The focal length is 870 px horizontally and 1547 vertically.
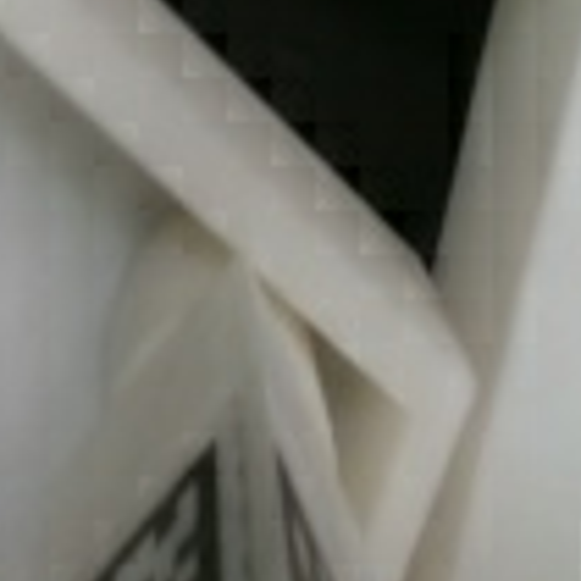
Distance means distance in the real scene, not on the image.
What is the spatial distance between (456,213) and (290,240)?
3.7 centimetres

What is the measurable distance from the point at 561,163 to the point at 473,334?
20 millimetres

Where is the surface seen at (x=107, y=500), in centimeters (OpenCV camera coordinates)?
(-2.1, 1.3, 9.7)

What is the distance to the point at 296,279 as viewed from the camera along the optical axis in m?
0.110

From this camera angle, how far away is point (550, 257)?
11.3 cm

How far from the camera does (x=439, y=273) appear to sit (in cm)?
13.8

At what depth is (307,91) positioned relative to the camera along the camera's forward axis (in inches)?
5.26

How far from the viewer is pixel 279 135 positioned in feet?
0.413

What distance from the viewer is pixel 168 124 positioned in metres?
0.106

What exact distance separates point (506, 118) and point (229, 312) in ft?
0.155

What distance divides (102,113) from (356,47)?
4.4cm

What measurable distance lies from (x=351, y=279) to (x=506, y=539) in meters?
0.030

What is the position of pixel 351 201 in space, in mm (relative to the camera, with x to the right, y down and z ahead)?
(9, -7, 132)

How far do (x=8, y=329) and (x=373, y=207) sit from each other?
2.29 inches

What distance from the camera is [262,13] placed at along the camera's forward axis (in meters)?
0.130

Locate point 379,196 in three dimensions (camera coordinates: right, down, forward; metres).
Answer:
(0.014, -0.008, 0.138)

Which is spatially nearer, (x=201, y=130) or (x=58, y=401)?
(x=201, y=130)

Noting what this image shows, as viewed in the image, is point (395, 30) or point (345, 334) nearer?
point (345, 334)

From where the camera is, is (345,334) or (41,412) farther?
(41,412)

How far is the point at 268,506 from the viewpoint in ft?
0.245

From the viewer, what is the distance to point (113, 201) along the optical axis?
13.1cm
